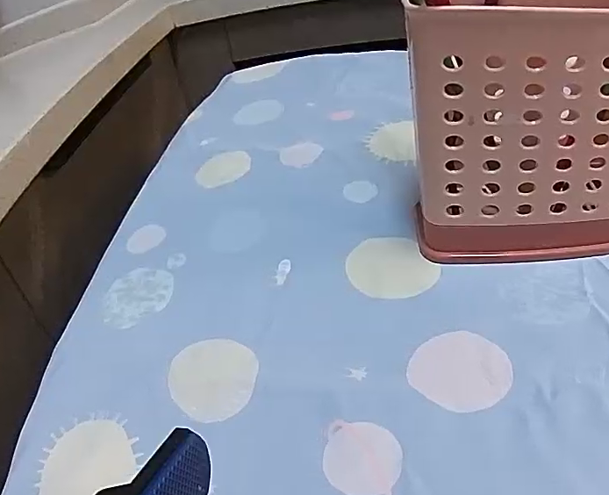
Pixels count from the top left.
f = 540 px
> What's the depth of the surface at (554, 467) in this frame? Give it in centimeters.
19.1 centimeters
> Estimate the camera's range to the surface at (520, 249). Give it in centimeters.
28.5 centimeters
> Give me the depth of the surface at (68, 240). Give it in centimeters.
53.7 centimeters
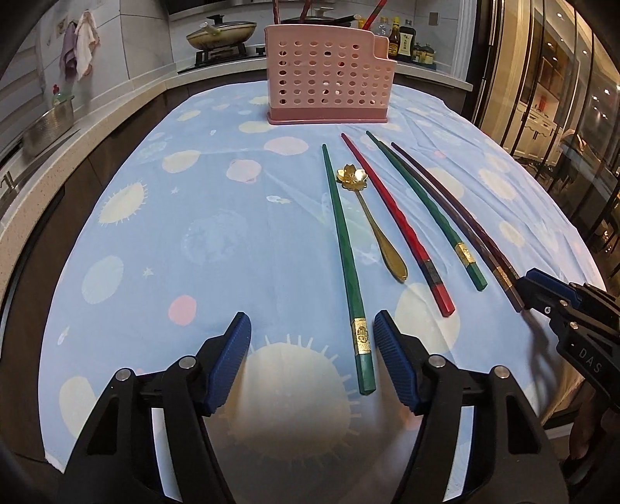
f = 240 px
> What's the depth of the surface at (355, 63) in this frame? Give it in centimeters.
23.9 centimeters
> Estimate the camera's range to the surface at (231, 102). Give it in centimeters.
37.3 centimeters
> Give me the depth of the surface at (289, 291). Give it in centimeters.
13.5 centimeters
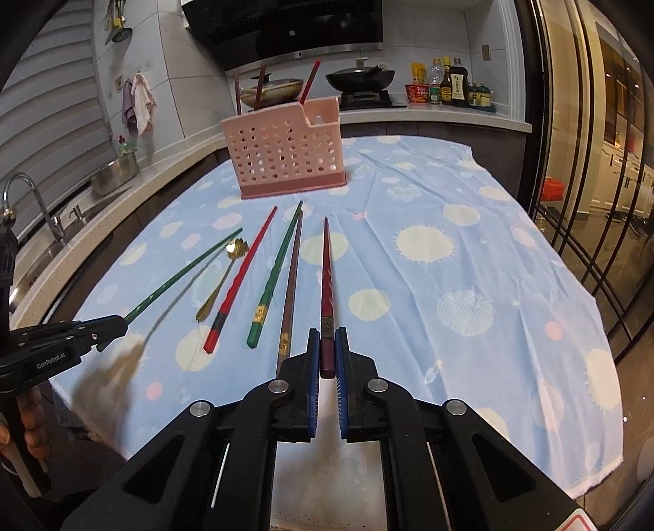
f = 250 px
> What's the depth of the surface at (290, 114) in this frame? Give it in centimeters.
31.0 centimeters
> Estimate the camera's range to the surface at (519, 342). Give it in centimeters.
14.7 centimeters
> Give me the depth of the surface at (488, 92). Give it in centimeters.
78.5 centimeters
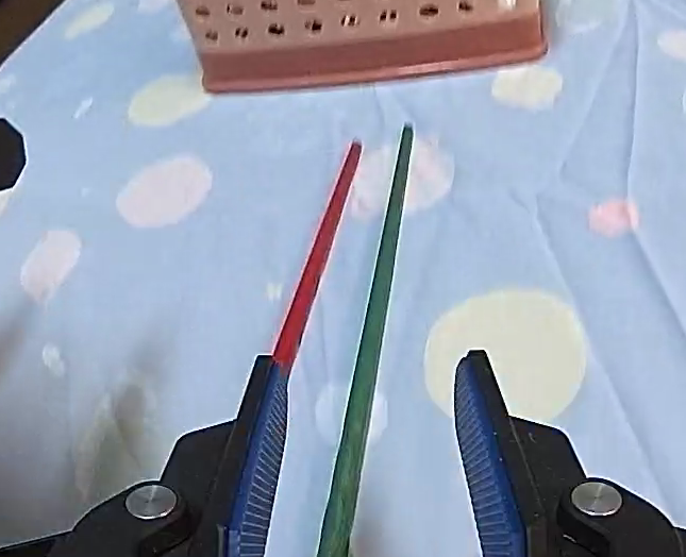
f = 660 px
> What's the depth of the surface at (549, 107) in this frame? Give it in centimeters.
27.3 centimeters
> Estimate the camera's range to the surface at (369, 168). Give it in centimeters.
27.3 centimeters
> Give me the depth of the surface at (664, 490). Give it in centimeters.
16.1 centimeters
